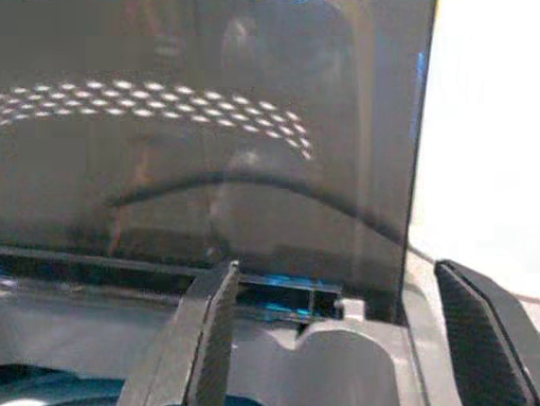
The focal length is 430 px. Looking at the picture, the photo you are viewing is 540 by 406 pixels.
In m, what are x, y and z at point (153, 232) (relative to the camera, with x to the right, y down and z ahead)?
(-0.099, 0.025, 0.369)

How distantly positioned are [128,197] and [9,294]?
0.422ft

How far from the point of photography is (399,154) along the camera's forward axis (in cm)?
31.1

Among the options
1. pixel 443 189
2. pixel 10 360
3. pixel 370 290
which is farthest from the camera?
pixel 443 189

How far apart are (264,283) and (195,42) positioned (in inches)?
7.42

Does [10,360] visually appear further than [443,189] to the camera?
No

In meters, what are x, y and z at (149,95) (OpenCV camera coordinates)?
(-0.094, -0.084, 0.344)

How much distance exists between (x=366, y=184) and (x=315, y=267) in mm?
77

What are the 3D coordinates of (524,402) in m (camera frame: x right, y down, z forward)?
(0.041, 0.032, 0.066)

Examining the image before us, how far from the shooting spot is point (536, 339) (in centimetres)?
7.5

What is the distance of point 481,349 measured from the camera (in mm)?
82

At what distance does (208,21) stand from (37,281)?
0.841 ft

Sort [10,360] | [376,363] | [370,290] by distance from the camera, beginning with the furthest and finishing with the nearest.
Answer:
[10,360], [370,290], [376,363]

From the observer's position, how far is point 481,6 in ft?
1.42

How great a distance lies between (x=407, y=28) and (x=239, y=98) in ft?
0.42

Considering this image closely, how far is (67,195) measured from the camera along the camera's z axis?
1.232ft

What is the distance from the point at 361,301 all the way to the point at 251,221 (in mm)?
107

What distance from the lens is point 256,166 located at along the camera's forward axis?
340 mm

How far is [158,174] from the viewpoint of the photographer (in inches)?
14.08

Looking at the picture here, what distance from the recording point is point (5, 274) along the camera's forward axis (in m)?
0.38

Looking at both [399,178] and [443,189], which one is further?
[443,189]

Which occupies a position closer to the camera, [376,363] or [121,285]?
[376,363]

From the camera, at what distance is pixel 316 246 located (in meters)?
0.34
